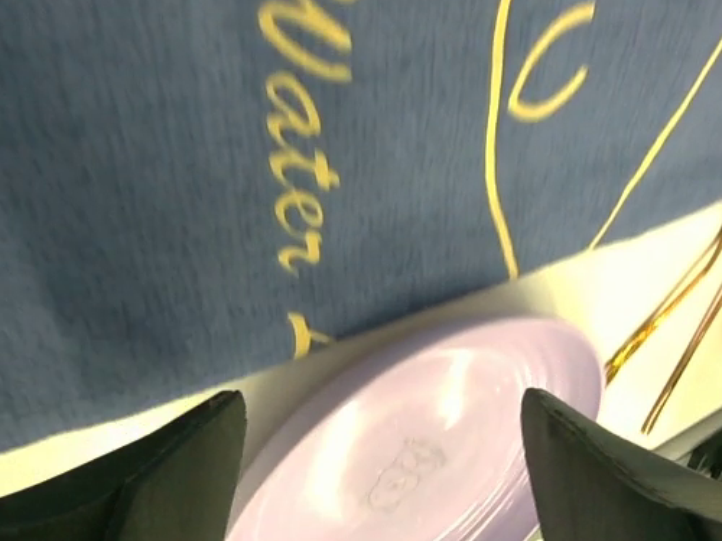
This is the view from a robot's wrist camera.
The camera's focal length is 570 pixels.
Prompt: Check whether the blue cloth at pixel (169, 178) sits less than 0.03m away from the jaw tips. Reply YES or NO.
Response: NO

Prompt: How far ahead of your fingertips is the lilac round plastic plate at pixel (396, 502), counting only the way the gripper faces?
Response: Ignoring sideways offset, the lilac round plastic plate is ahead of the fingertips along the approach axis by 0.030m.

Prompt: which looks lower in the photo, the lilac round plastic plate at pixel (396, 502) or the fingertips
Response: The lilac round plastic plate at pixel (396, 502) is lower in the photo.

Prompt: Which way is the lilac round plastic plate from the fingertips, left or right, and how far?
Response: To line the gripper up with the lilac round plastic plate, it needs to move 0.008m to the right.

